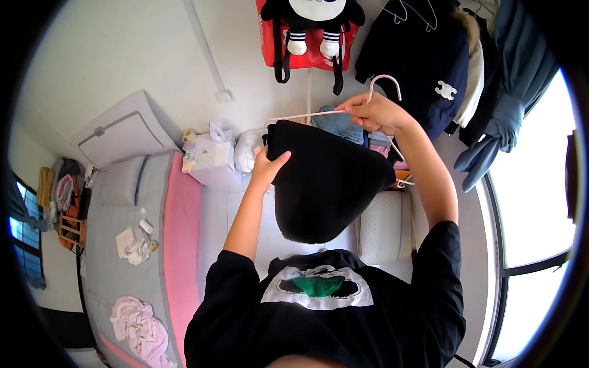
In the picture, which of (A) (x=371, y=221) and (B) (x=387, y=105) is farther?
(A) (x=371, y=221)

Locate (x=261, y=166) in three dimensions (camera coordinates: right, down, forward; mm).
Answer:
(-72, -23, 409)

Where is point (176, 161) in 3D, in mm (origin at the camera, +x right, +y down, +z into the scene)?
(-900, -122, 1242)

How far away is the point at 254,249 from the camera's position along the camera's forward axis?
0.419m

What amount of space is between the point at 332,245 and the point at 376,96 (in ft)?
4.387

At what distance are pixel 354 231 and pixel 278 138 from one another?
48.85 inches

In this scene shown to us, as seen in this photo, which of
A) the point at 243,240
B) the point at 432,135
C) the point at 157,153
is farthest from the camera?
the point at 157,153

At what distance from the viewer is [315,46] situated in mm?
491

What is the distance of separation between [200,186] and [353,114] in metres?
1.524

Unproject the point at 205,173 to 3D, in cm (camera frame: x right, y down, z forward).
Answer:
(-68.7, -2.7, 135.0)

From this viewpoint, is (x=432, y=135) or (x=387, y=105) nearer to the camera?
(x=387, y=105)

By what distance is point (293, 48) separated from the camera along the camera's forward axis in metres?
0.453

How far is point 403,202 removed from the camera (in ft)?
4.308

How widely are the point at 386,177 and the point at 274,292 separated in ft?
1.112

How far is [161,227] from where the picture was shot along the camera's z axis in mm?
1035

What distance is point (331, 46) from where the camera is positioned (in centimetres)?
45.1

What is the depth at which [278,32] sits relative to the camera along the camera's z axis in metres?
0.460

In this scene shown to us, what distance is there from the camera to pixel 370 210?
1325 mm

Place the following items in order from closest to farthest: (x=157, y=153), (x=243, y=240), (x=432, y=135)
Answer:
(x=243, y=240)
(x=432, y=135)
(x=157, y=153)

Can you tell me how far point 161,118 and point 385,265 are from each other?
2.032 m

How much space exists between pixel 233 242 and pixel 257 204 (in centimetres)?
10.2

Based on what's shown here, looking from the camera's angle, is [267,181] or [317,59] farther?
[317,59]

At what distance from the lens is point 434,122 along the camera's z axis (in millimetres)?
461
